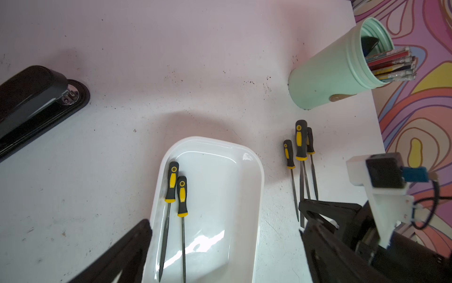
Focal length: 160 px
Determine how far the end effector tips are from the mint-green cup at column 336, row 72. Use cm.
Distance is 32.1 centimeters.
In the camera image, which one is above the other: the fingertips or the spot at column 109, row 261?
In the camera image, the fingertips are above the spot at column 109, row 261.
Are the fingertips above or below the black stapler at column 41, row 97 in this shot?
In the shot, the fingertips are below the black stapler at column 41, row 97.
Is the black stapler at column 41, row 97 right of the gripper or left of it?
For the black stapler at column 41, row 97, it's left.
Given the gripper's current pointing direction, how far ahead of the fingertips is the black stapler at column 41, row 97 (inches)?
About 4.7 inches.
